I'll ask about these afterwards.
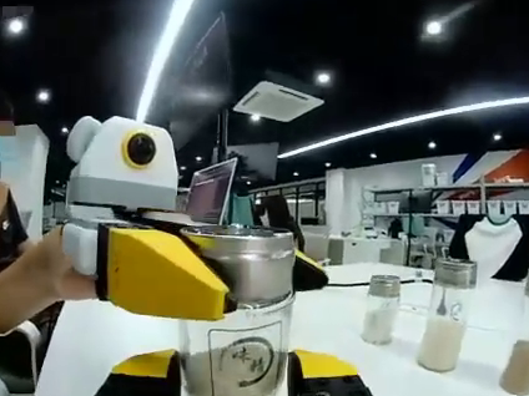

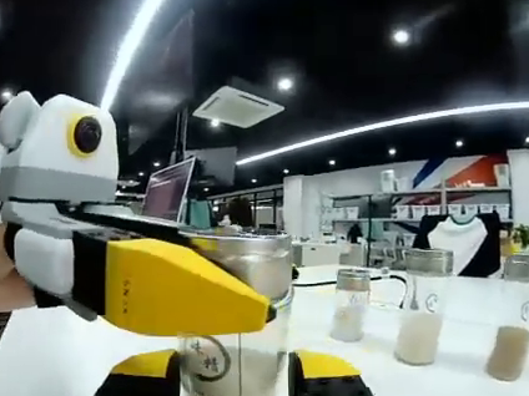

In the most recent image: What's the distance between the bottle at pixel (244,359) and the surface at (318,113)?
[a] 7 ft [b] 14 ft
b
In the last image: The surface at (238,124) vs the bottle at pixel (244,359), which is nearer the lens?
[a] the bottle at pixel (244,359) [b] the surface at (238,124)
a
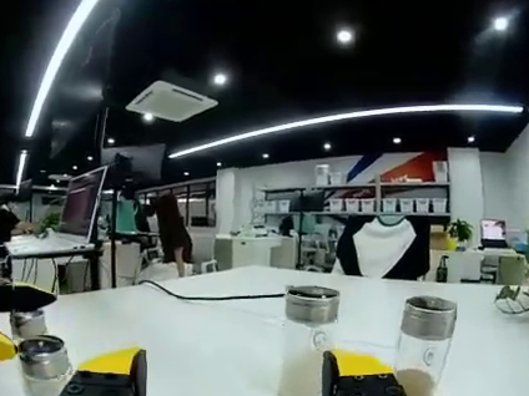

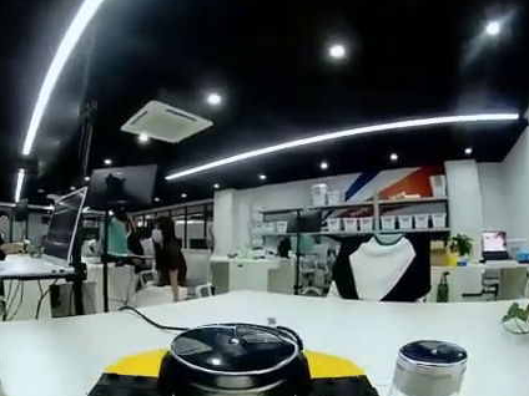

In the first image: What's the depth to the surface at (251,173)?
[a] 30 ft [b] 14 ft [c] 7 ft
c
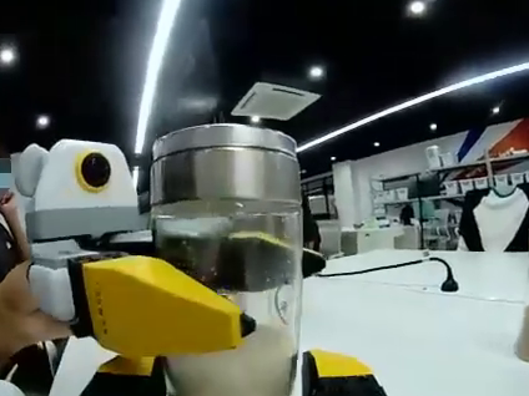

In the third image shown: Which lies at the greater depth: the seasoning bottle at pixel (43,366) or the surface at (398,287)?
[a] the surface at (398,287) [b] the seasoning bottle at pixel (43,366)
a
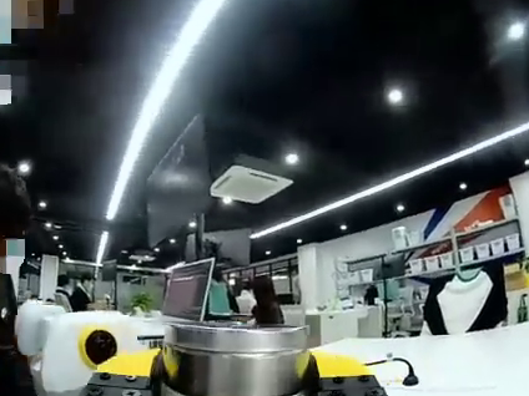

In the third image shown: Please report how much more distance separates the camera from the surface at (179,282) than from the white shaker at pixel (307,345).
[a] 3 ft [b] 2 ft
b
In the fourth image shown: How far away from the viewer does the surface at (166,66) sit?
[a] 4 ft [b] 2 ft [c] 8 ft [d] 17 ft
c
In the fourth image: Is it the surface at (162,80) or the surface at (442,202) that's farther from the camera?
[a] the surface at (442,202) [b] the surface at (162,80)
a
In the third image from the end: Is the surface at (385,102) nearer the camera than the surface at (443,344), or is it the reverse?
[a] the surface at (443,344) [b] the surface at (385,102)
a
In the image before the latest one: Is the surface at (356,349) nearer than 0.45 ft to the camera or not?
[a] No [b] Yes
a
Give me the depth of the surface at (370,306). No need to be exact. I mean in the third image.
2 ft
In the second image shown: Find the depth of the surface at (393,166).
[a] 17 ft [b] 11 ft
a
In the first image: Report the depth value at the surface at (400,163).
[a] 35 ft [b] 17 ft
b
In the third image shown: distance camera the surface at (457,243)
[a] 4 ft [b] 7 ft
b
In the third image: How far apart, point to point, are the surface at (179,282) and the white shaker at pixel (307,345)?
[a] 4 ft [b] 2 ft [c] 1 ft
b
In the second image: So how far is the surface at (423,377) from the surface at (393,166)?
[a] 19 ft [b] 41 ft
a
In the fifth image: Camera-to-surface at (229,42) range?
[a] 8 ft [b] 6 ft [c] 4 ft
a
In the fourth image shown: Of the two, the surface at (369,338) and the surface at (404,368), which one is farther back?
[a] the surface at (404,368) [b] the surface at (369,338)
b
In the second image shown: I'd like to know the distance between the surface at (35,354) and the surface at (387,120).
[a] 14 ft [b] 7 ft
a
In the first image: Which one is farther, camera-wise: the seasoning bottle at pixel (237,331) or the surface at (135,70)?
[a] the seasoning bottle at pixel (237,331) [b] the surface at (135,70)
b
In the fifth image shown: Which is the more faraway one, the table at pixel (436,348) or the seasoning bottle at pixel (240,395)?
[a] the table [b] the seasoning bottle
a
